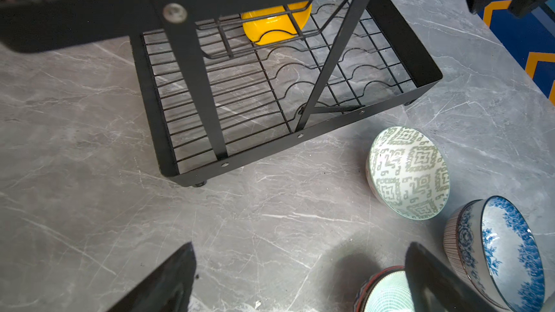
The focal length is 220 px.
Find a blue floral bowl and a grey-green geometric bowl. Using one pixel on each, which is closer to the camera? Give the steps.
Blue floral bowl: at (498, 246), depth ≈ 30.1 cm
Grey-green geometric bowl: at (407, 177), depth ≈ 34.0 cm
Depths: 30.1 < 34.0
Answer: blue floral bowl
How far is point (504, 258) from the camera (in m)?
0.293
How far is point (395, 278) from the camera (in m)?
0.241
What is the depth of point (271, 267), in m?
0.269
